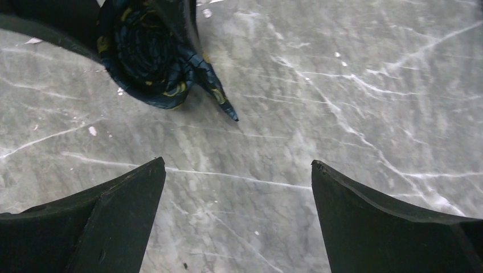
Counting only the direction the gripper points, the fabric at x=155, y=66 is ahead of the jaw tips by 2.2 in.
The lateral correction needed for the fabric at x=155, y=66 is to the left.
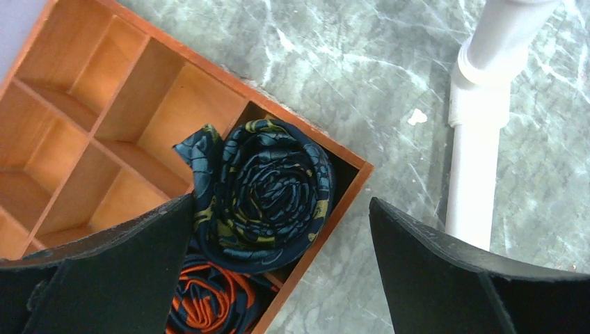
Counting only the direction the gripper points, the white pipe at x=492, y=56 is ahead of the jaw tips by 2.2 in.
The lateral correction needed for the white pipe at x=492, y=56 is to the right.
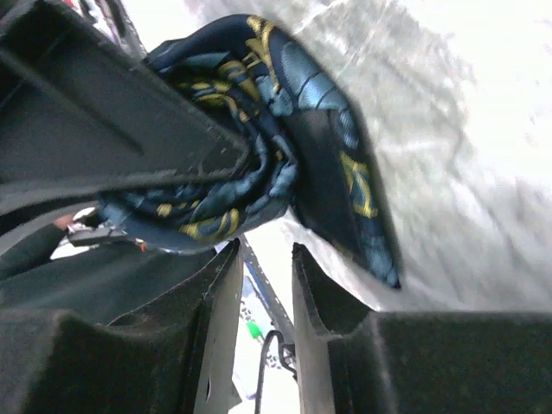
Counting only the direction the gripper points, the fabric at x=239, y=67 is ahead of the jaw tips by 1.3 in.
